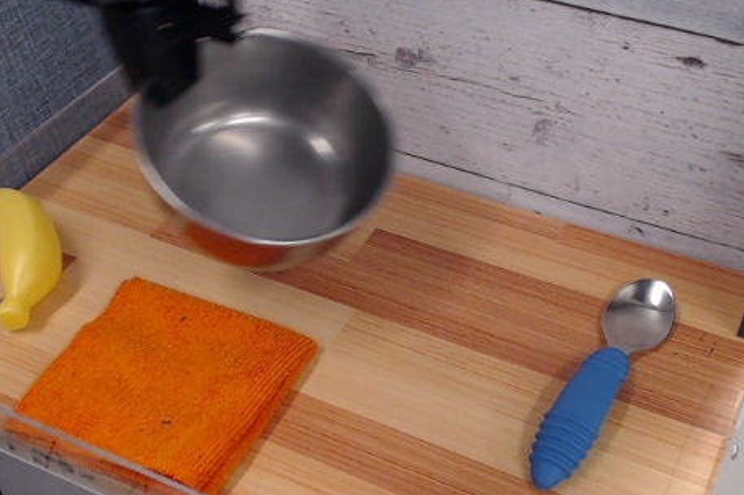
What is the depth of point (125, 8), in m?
0.43
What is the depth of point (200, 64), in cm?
45.4
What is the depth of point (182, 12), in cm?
41.7
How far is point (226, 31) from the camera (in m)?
0.41
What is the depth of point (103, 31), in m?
0.44
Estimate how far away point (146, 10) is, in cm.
41.5
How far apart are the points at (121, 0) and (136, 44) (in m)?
0.02
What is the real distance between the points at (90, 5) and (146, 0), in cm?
3.5
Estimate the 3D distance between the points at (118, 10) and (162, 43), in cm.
2.5
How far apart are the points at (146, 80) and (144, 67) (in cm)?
0.6
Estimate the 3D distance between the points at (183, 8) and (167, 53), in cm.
2.0
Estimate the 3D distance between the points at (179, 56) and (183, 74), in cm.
0.9
